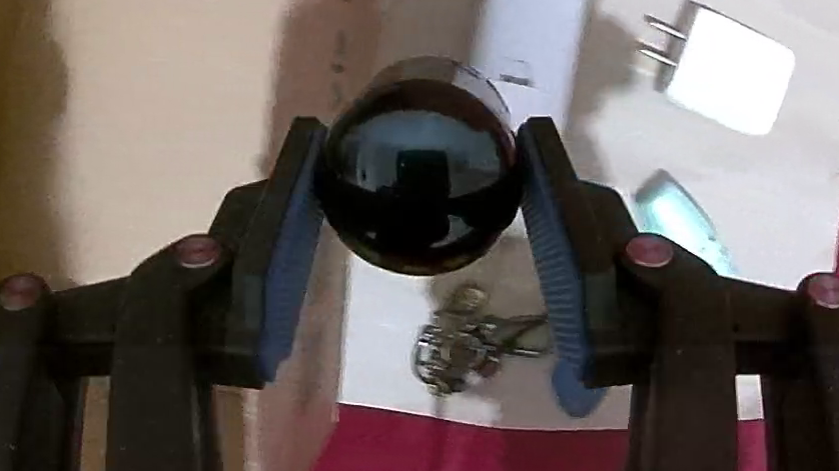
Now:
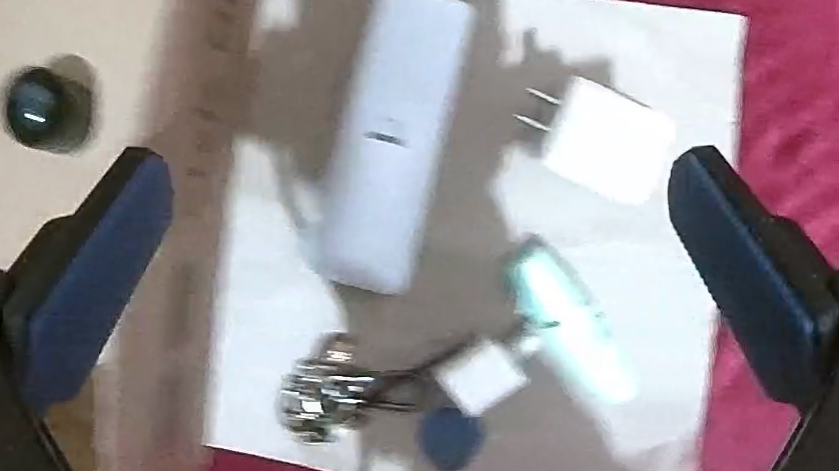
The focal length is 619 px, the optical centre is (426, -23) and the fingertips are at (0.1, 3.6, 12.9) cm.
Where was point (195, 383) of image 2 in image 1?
[331, 340]
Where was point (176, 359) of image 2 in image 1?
[315, 317]
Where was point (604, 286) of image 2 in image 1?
[728, 221]
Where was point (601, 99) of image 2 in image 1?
[723, 30]
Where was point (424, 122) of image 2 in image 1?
[552, 61]
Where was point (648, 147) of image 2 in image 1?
[770, 77]
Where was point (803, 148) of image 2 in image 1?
out of view
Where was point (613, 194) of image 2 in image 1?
[738, 126]
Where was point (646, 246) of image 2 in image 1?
[770, 179]
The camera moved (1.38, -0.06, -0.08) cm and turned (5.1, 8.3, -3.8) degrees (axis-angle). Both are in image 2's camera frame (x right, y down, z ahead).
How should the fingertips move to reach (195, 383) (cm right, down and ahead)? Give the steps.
In image 1: (331, 340)
Lens distortion: too large to triangulate
Depth by eye: about 20.5 cm
Right of the camera: about -9.7 cm
Down from the camera: about 17.0 cm
From the fingertips = (right, down, depth) - fingertips = (-9.7, 17.0, 20.5) - (0.1, 3.6, 12.9) = (-9.8, 13.4, 7.6) cm
Between the fingers? no
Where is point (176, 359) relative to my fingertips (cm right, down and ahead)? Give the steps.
In image 1: (315, 317)
Lens distortion: too large to triangulate
Depth by eye: about 18.2 cm
Right of the camera: about -9.2 cm
Down from the camera: about 14.0 cm
From the fingertips = (right, down, depth) - fingertips = (-9.2, 14.0, 18.2) - (0.1, 3.6, 12.9) = (-9.3, 10.4, 5.3) cm
Between the fingers? no
